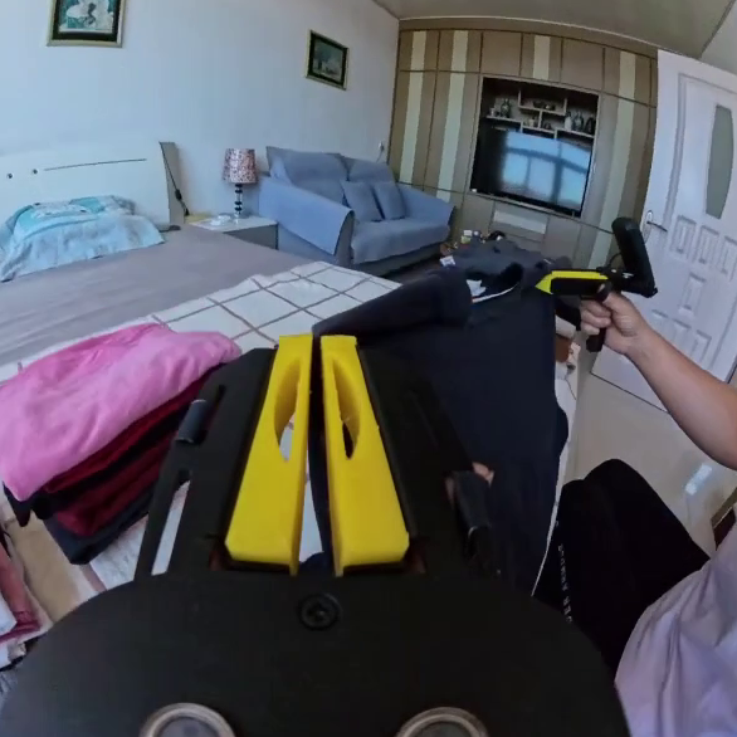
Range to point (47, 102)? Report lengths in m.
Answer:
1.041 m
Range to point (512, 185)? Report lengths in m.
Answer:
3.585 m
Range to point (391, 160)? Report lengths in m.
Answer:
3.907 m
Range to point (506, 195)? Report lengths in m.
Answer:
3.673 m
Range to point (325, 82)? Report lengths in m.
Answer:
2.654 m
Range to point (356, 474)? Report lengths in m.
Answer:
0.078 m
